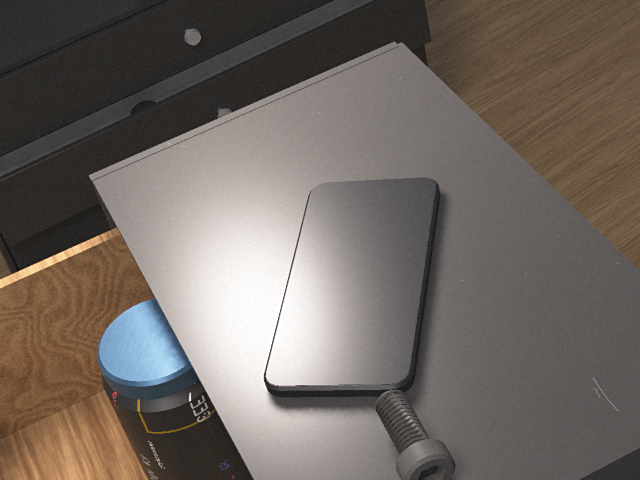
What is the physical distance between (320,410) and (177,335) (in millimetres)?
102

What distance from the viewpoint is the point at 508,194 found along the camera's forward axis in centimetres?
71.6

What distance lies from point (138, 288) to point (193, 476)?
0.160 m

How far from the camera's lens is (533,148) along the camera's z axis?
2726mm

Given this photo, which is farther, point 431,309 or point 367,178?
point 367,178

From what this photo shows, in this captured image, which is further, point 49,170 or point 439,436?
point 49,170

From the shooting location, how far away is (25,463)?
2.798 feet

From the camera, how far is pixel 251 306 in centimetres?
69.2

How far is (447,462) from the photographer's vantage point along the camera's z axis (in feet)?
1.863

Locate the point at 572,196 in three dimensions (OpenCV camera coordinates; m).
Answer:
(0.507, -0.087, 2.591)

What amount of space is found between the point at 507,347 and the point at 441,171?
145 mm

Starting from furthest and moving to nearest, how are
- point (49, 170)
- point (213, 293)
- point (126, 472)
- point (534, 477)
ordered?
point (49, 170) > point (126, 472) > point (213, 293) > point (534, 477)

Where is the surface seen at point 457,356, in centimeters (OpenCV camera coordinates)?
(6.8, 5.7, 63.6)

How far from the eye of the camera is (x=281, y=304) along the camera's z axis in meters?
0.678

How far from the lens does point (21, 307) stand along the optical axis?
82.0cm

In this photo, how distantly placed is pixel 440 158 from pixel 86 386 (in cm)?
30.1

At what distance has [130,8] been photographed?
209.2 centimetres
